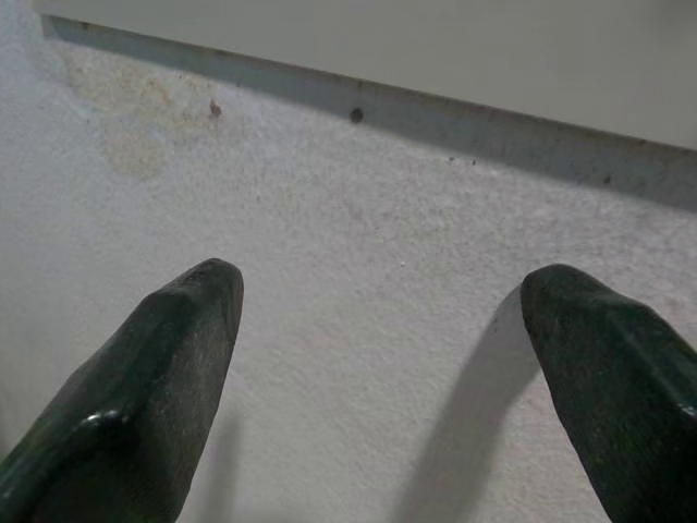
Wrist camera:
By my estimate, pixel (523, 246) is 0.10 m from the camera.
Measured in 3D, the distance from pixel (236, 323) to pixel (144, 158) is 0.10 m.
Between pixel (454, 449) and pixel (144, 158), the lens is nearest to pixel (454, 449).
Along the camera's viewing axis, pixel (236, 323) is 0.10 m out.
Straight-line distance, pixel (71, 286) to pixel (559, 160): 0.26 m.
Measured from the camera, the farther of pixel (71, 286) and pixel (430, 466) is pixel (71, 286).
